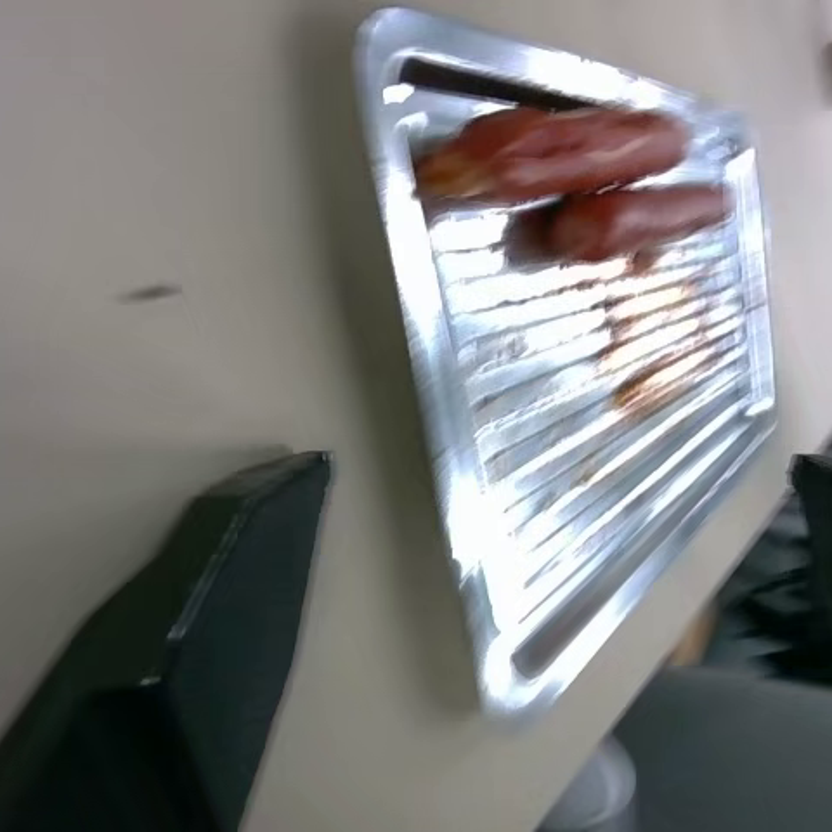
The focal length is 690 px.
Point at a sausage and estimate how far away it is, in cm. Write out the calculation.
Pixel: (520, 155)
Endpoints: (552, 113), (552, 195)
Span in pixels = 195 - 113 = 82 px
True span ≈ 1.5 cm
Distance = focal length * true span / span in pixels = 690 * 1.5 / 82 = 12.6 cm
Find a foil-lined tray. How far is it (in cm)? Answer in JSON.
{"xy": [597, 399], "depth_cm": 18.8}
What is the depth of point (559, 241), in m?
0.158
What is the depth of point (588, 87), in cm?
16.6
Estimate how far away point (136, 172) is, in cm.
8.8
